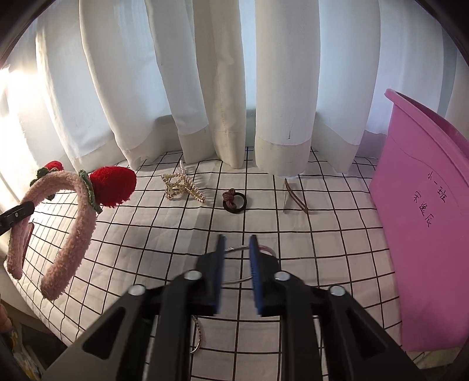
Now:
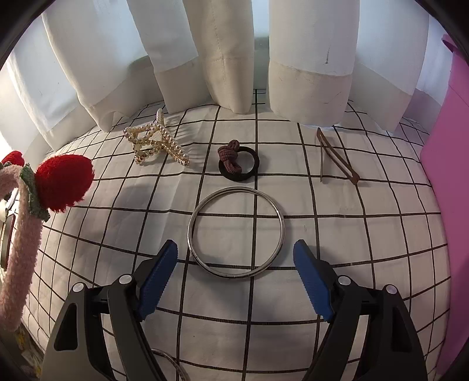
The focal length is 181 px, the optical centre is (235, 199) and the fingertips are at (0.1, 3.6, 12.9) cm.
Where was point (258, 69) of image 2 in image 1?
[248, 133]
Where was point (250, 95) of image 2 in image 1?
[243, 154]
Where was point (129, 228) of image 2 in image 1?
[166, 239]
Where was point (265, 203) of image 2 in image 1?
[249, 225]
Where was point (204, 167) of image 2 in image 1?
[213, 204]
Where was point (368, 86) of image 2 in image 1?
[328, 141]
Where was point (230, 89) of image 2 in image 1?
[230, 152]
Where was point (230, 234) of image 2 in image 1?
[230, 242]
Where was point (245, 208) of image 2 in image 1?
[238, 228]
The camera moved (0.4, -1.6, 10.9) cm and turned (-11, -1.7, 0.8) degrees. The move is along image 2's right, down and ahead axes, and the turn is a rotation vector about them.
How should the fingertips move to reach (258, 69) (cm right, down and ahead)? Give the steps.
Match in image 1: (248, 133)
Lens distortion: too large to triangulate
Depth ~ 20.5 cm
Right of the camera ~ 3.2 cm
Down from the camera ~ -18.3 cm
From the fingertips = (right, down, depth) - fingertips = (3.2, -18.3, 20.5) - (0.1, 3.6, 12.9) = (3.1, -21.9, 7.6) cm
Between the fingers? no
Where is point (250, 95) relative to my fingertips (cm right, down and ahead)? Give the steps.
Match in image 1: (243, 154)
Lens distortion: too large to triangulate
Depth ~ 18.3 cm
Right of the camera ~ 1.8 cm
Down from the camera ~ -12.1 cm
From the fingertips = (right, down, depth) - fingertips = (1.8, -12.1, 18.3) - (0.1, 3.6, 12.9) = (1.7, -15.7, 5.4) cm
Between the fingers? no
